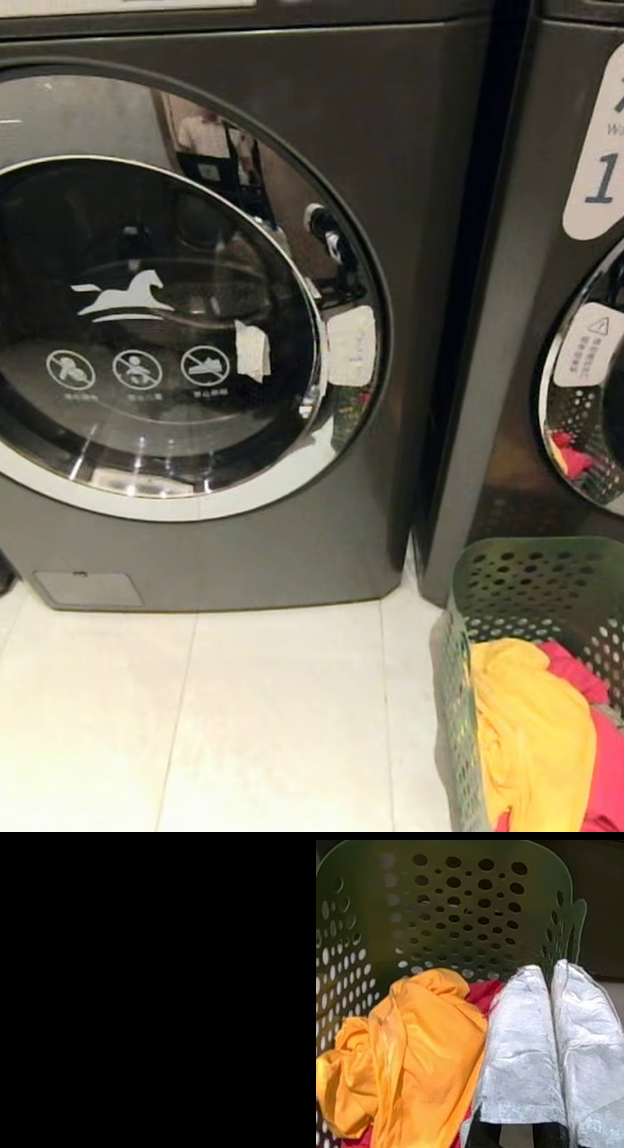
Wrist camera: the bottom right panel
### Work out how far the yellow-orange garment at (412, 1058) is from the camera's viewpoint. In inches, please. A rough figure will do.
24 inches

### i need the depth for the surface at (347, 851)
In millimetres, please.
609 millimetres

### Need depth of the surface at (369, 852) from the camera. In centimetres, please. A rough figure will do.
63 centimetres

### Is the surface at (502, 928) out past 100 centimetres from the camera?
no

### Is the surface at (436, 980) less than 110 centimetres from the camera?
yes

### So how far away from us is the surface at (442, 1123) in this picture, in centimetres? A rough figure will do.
62 centimetres

